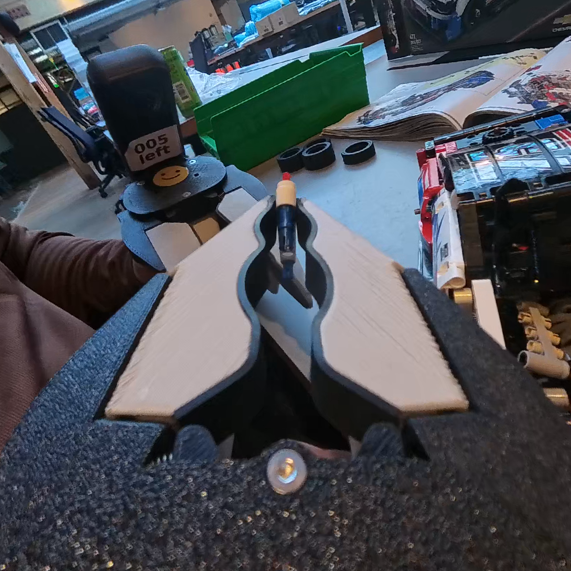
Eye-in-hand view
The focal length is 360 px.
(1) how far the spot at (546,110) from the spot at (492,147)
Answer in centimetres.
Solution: 10.2cm
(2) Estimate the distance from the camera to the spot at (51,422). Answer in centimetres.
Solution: 6.6cm
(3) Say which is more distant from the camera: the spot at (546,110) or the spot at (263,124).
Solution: the spot at (263,124)
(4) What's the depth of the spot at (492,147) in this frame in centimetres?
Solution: 21.9cm
